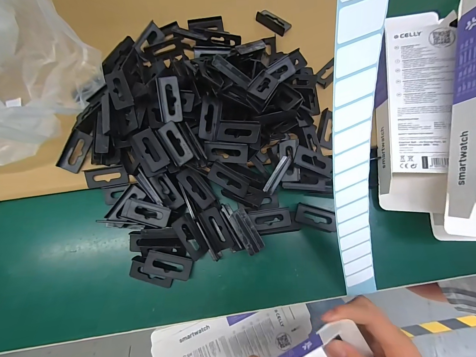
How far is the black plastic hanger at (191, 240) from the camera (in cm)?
22.5
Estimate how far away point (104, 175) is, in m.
0.24
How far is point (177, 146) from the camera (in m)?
0.23
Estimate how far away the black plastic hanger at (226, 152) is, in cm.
22.9
